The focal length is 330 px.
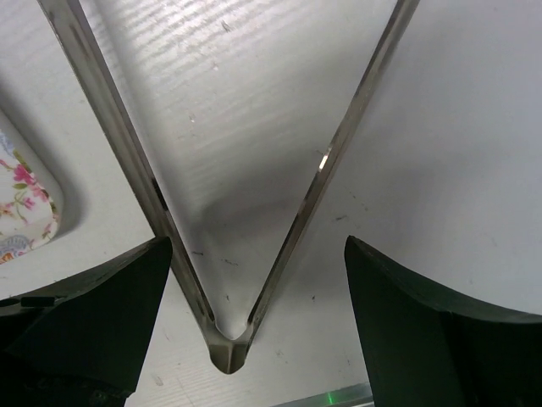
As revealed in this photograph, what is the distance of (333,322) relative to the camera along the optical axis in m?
0.203

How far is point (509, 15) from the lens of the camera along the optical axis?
0.419ft

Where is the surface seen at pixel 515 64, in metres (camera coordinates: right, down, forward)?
(0.101, -0.059, 0.135)

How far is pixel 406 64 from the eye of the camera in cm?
13.7

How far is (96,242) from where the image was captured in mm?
182

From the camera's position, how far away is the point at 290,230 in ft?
0.571

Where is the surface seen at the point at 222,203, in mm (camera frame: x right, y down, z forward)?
(-25, -2, 169)

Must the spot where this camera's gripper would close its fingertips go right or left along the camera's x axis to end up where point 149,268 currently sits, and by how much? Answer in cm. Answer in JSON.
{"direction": "left", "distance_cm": 4.0}

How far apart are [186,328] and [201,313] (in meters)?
0.019

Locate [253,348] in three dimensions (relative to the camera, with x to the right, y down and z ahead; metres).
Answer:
(-0.011, 0.091, 0.215)

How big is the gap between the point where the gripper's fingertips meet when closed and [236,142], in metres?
0.048

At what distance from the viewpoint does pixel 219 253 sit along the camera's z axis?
18.3 cm

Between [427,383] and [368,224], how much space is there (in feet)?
0.338

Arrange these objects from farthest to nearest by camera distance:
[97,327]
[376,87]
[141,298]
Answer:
[376,87]
[141,298]
[97,327]

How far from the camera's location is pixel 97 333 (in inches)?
3.52

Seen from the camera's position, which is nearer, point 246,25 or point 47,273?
point 246,25

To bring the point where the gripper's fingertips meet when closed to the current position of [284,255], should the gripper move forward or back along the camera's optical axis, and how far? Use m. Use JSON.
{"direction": "forward", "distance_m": 0.032}

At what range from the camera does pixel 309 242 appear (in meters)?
0.177

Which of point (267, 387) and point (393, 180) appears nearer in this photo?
point (393, 180)

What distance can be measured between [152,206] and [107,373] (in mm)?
90

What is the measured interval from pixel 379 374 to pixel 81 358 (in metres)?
0.087

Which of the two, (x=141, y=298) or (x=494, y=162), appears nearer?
(x=141, y=298)

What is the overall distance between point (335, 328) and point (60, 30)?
0.675ft

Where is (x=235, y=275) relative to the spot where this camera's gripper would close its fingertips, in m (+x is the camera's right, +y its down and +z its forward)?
(-0.014, 0.021, 0.039)

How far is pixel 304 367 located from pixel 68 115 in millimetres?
202

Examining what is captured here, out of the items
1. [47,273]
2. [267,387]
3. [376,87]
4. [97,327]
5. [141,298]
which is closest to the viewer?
[97,327]

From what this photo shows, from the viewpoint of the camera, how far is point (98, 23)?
0.134m
